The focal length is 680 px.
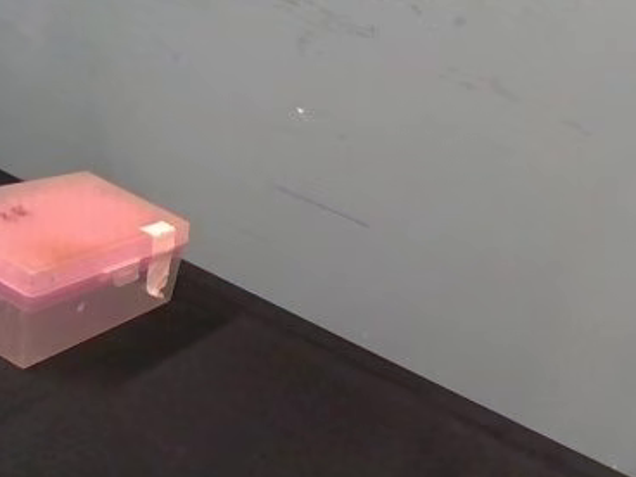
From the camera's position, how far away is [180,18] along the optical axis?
0.762 metres

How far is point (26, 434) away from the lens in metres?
0.304

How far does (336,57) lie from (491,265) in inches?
10.23

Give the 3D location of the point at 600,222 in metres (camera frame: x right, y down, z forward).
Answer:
(0.267, -0.016, 0.622)

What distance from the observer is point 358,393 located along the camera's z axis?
1.302ft

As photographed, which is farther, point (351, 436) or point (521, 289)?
point (521, 289)

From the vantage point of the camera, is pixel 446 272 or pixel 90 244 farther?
pixel 446 272

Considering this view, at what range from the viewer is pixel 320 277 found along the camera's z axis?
768 millimetres

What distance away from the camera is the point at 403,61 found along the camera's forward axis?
67.0 cm

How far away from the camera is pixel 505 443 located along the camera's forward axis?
15.34 inches

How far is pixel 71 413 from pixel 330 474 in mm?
125

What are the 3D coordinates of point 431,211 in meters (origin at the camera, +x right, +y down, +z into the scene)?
(0.116, -0.027, 0.693)

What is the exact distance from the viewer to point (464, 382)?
72.2 centimetres

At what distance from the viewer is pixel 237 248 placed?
2.647ft

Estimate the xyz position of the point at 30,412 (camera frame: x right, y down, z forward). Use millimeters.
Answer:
(-130, 79, 317)

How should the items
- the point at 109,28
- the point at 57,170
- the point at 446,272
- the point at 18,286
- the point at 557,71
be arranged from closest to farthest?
1. the point at 18,286
2. the point at 557,71
3. the point at 446,272
4. the point at 109,28
5. the point at 57,170

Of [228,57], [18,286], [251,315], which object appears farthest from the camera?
[228,57]

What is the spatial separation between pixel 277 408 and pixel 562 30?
17.13 inches

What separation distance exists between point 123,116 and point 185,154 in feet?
0.296

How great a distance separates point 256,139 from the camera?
76.0 centimetres

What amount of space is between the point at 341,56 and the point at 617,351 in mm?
403

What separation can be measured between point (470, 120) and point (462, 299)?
0.184 metres

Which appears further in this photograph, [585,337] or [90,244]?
[585,337]
